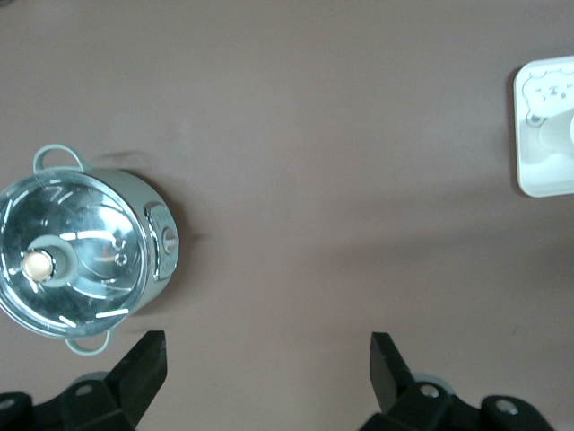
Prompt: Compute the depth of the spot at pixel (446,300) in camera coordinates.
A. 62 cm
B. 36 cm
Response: A. 62 cm

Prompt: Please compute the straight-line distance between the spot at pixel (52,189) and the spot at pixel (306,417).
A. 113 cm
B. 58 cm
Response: B. 58 cm

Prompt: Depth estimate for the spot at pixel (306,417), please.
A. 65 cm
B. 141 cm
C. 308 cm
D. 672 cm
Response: A. 65 cm

